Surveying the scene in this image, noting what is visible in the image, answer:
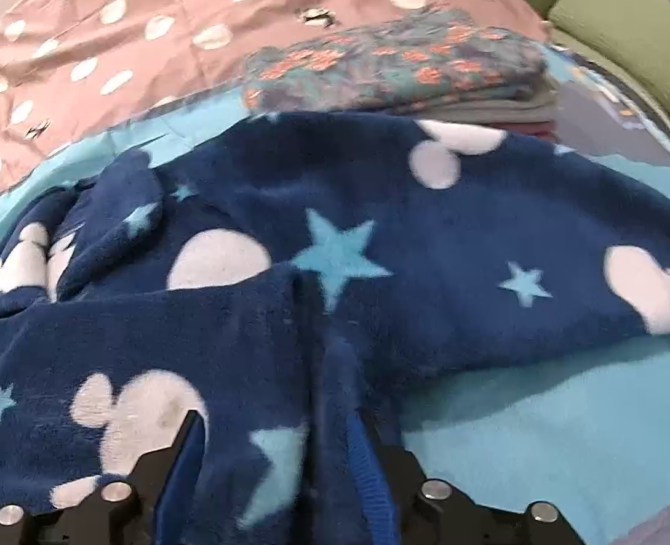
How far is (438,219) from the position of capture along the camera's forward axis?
0.647 ft

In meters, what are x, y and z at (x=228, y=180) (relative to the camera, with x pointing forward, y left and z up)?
(0.230, 0.066, 0.060)

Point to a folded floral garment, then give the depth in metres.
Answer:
[394, 69], 0.226 metres

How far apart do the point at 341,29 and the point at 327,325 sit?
2.137 ft

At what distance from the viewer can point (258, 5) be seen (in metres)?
0.62

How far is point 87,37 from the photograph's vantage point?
2.090ft

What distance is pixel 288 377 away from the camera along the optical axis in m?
0.15

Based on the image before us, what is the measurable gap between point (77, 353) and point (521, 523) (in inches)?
8.56

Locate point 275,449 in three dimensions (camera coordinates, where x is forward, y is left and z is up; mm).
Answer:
(127, 21, -65)

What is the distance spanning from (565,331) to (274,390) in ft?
0.44

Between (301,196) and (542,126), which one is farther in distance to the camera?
(542,126)

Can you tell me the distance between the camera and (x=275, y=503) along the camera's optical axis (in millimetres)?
113

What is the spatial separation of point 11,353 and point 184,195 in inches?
6.34

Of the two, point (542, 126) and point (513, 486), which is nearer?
point (513, 486)

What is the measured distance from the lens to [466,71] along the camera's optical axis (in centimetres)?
22.0

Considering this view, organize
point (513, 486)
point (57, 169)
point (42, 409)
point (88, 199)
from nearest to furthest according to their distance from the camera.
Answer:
point (513, 486)
point (42, 409)
point (88, 199)
point (57, 169)

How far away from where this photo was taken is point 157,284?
208mm

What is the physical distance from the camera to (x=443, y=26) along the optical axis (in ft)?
0.86
